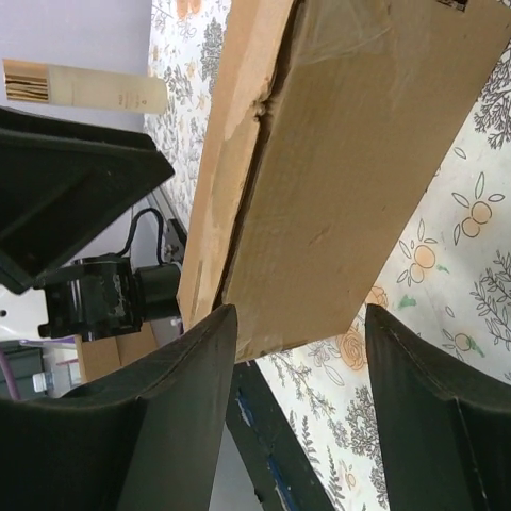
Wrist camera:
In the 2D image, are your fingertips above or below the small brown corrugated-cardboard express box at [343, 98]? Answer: below
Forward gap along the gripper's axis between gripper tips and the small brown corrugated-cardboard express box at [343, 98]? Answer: 4.4 centimetres
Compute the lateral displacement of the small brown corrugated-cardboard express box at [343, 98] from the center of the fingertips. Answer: right: 1.3 centimetres
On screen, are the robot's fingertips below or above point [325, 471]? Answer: above
